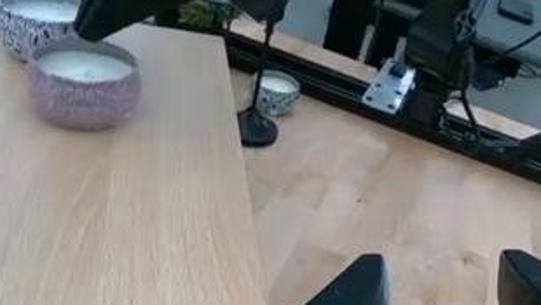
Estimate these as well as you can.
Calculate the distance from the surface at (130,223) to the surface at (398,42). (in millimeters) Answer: 872 millimeters
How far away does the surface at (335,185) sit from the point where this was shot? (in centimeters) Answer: 62.3 centimeters
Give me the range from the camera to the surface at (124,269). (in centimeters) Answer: 27.7 centimeters
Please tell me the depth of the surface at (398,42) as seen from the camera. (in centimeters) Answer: 107.7 centimeters
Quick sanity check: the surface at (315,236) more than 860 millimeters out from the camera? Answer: No
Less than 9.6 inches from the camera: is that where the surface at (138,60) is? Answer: No
